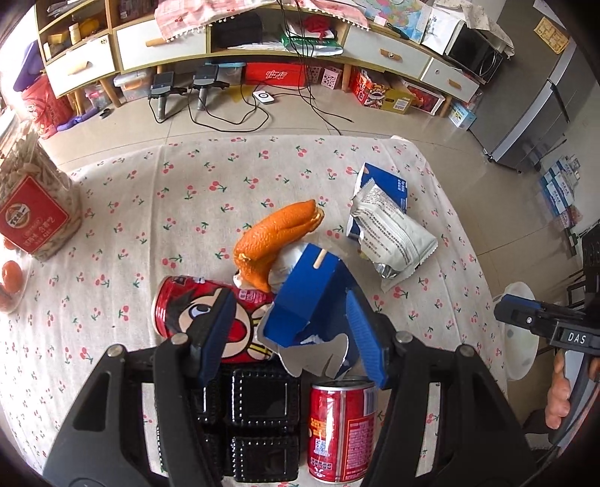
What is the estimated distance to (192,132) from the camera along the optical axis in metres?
0.697

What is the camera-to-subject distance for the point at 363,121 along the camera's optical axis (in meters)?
0.884

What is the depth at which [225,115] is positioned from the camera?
2.495 feet

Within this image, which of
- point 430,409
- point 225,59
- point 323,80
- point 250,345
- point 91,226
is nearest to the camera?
point 250,345

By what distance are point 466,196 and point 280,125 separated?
0.867 metres

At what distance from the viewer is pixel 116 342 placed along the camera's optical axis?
5.54 inches

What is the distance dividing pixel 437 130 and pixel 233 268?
1.385m

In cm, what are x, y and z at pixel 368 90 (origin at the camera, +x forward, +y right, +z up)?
(87.7, 36.4, 68.0)

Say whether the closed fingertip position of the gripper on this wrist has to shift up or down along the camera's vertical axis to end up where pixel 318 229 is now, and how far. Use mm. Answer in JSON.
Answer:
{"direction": "up", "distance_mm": 41}

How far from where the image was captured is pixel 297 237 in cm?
14.7

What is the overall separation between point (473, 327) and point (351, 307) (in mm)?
233

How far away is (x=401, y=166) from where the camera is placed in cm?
29.0

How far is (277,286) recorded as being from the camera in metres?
0.163

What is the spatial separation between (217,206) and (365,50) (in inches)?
40.08

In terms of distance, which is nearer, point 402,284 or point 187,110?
point 402,284

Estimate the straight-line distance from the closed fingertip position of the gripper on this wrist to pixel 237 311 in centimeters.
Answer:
3.6

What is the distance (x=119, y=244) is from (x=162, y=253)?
0.050 metres

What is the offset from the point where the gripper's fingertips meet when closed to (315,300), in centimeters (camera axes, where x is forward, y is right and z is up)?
(0.0, 1.5, -0.3)

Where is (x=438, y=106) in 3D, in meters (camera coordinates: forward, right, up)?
(1.060, 0.931, 0.813)

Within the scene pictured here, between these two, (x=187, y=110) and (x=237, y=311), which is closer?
(x=237, y=311)

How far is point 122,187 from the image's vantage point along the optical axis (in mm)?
204

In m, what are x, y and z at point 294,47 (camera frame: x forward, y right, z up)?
(0.677, 0.014, 0.734)

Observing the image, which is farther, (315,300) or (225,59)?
(225,59)

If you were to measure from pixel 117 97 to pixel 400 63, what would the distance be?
134.3 cm

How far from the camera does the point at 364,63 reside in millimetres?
795

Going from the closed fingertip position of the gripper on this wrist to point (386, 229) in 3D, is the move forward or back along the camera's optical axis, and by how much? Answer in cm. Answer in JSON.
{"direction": "forward", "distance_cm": 6.5}

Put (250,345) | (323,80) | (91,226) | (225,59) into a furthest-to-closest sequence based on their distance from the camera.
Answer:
1. (323,80)
2. (225,59)
3. (91,226)
4. (250,345)
